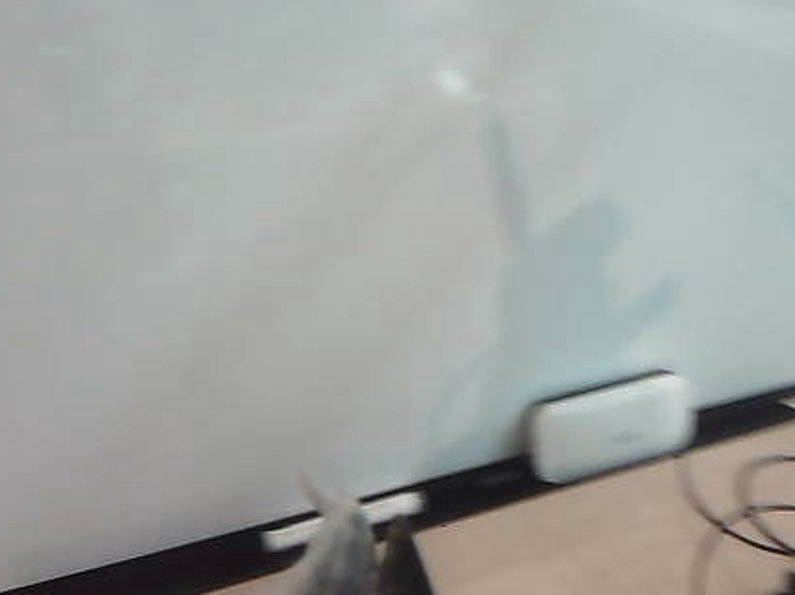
### What is the current distance between the fingertips and the whiteboard located at (276, 136)?
About 43.3cm.

